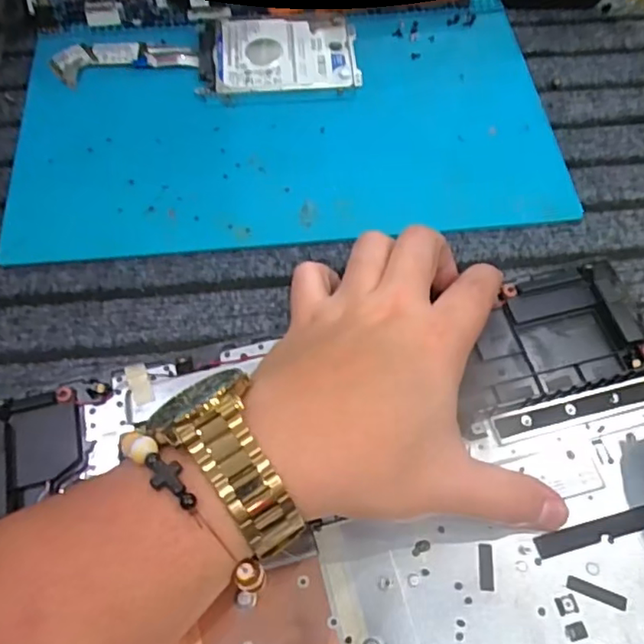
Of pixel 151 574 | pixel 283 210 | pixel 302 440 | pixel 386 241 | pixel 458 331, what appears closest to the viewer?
pixel 151 574

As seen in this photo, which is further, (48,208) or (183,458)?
(48,208)

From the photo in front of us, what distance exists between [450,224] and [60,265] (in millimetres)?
234

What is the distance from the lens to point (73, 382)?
1.017 ft

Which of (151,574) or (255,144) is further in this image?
(255,144)

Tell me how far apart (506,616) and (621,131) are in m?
0.319

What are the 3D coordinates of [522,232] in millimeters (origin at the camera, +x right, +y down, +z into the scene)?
(122, -55, 362)

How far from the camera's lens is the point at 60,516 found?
20.1cm

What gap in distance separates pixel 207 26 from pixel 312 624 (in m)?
0.403

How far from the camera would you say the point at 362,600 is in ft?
0.847

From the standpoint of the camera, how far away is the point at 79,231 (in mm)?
358

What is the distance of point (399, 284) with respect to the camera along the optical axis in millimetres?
283

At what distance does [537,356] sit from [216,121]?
25.5 centimetres

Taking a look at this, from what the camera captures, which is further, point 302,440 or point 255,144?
point 255,144

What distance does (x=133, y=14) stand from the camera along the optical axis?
1.452 ft

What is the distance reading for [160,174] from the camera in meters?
0.381

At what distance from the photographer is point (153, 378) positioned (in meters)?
0.308

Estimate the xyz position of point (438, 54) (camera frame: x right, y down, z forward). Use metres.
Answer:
(0.085, -0.194, 0.431)

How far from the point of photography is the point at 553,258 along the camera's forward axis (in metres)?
0.353

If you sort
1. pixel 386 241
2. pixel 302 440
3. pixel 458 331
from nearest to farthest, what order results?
pixel 302 440
pixel 458 331
pixel 386 241

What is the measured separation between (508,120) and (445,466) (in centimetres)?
26.5

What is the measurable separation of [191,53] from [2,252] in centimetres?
19.4

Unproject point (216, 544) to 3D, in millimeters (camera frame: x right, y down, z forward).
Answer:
(-36, 77, 204)
